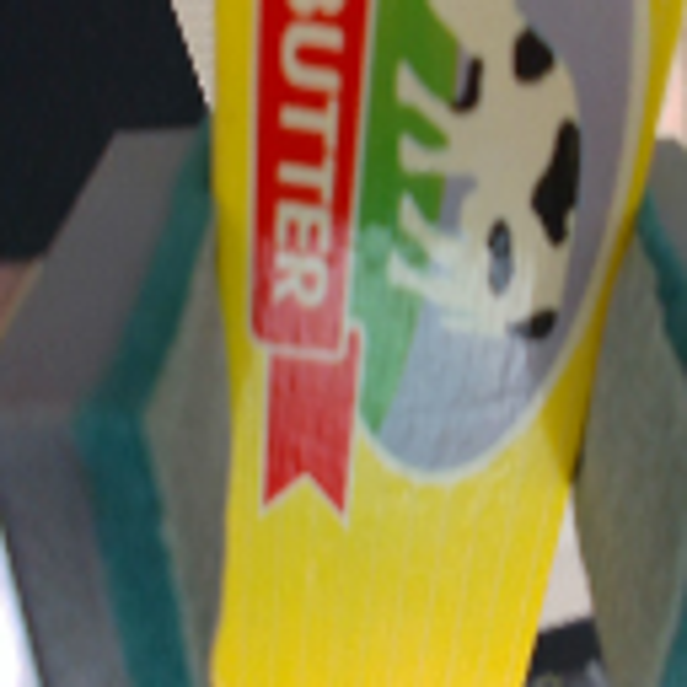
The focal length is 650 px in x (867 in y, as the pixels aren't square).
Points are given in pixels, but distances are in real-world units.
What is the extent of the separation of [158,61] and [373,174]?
0.253 metres

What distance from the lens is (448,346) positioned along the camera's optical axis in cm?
7.8

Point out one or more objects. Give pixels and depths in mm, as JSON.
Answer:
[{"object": "yellow box", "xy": [405, 351], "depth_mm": 78}]

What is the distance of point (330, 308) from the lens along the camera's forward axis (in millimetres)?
76

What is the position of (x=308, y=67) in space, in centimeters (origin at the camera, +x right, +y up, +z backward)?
(-0.3, 2.2, -6.7)

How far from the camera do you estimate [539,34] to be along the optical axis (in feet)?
0.216

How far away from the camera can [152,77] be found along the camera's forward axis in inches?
11.67

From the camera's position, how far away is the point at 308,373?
79 millimetres

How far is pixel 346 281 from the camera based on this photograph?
75 mm

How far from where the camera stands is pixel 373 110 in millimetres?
68

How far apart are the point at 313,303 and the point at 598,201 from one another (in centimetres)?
3.3

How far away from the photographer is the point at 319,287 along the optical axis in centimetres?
7.5

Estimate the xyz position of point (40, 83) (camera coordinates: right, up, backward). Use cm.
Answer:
(-13.5, 8.9, -29.4)
